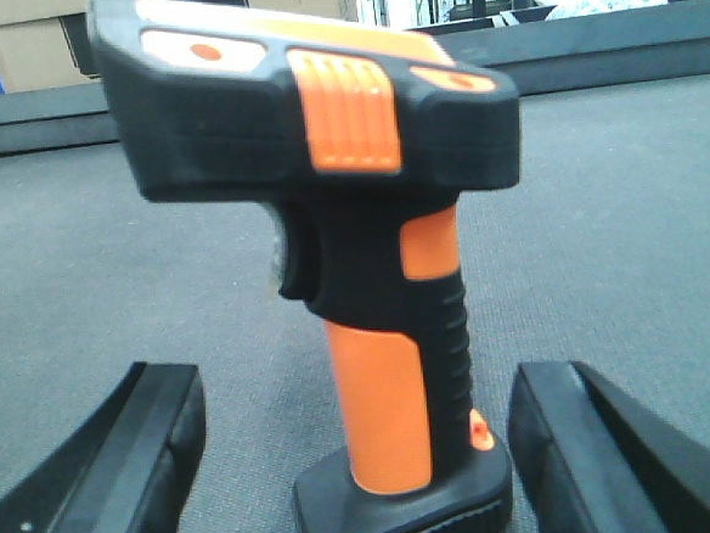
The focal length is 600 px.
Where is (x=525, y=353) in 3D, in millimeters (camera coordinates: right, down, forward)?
(85, 43, 302)

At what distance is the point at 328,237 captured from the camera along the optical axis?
0.526ft

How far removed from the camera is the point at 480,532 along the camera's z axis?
0.207m

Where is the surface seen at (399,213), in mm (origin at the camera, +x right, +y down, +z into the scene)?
(12, -14, 160)

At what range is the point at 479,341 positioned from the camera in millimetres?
316

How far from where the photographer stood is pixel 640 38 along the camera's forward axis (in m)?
0.666

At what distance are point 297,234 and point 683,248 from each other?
294mm

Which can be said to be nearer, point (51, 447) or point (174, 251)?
point (51, 447)

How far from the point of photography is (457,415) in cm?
19.8

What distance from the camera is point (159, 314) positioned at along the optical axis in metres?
0.385

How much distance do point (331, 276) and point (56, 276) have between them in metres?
0.363

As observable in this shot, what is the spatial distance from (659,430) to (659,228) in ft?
1.131

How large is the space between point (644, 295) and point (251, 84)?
0.919 ft

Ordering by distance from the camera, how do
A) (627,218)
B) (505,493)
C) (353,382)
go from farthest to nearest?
(627,218), (505,493), (353,382)

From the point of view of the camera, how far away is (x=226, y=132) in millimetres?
122

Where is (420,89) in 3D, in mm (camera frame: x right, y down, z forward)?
(15, -40, 133)

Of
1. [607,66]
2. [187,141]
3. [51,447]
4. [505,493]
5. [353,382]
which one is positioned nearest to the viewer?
[187,141]

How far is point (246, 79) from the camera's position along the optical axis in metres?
0.120

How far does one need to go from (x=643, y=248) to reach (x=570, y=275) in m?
0.054

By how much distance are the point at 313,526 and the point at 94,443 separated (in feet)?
0.443

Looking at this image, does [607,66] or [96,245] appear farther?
[607,66]

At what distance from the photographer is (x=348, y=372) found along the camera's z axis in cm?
18.6

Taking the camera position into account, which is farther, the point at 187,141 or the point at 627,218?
the point at 627,218
